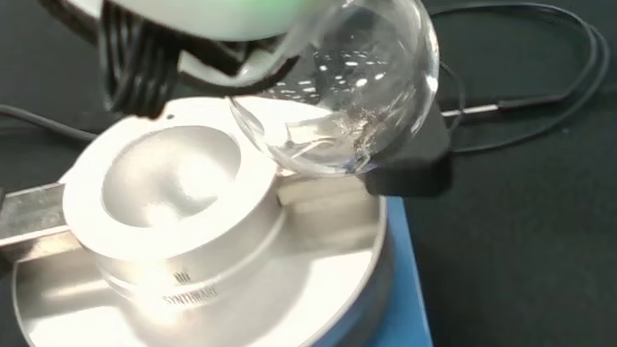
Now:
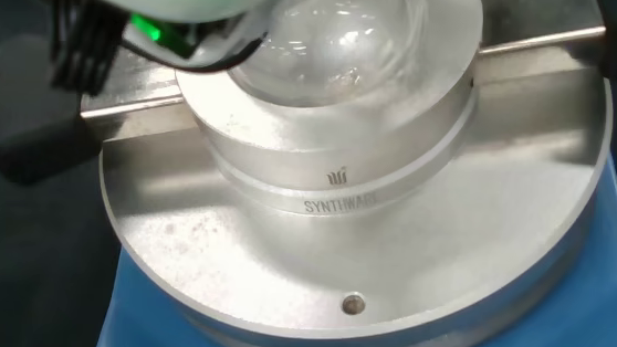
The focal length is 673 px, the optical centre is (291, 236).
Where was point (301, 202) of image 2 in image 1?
[160, 297]
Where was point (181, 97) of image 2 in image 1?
[67, 225]
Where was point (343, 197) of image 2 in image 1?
[190, 291]
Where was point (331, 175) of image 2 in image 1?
[176, 274]
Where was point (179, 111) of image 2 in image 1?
[68, 236]
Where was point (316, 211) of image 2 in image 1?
[173, 304]
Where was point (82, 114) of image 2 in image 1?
out of view
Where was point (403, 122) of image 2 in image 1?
[222, 233]
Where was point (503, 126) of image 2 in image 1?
[312, 232]
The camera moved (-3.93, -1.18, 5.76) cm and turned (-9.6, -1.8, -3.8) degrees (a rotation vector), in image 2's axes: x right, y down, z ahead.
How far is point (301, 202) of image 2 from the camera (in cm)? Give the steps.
Match in image 1: (160, 297)
Lens distortion: small
Without the rotation = (160, 297) rotated by (9.6, 1.8, 3.8) degrees = (182, 176)
Disparity in x = 182 - 301 = -119 px
Pixels from centre = 182 - 291 = -109 px
Depth = (focal length * move right - pixels from centre * move ahead) / disparity = (673 * (-3.93) - (-109) * 5.76) / (-119) = (-2644.89 - (-627.84)) / (-119) = -2017.05 / (-119) = 16.9 cm
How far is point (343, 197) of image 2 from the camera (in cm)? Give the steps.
Match in image 1: (190, 291)
Lens distortion: small
Without the rotation = (190, 291) rotated by (9.6, 1.8, 3.8) degrees = (212, 172)
Disparity in x = 212 - 343 = -131 px
Pixels from centre = 212 - 291 = -79 px
Depth = (focal length * move right - pixels from centre * move ahead) / disparity = (673 * (-3.93) - (-79) * 5.76) / (-131) = (-2644.89 - (-455.04)) / (-131) = -2189.85 / (-131) = 16.7 cm
